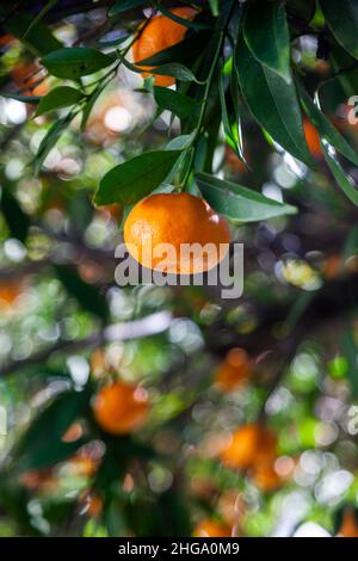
The camera sees the orange fruit at column 176, row 234 at a depth of 61 cm.
The estimate for the length of the green leaf at column 272, row 103 is 8 cm.
In reality, the orange fruit at column 176, row 234 is 6 cm wide.
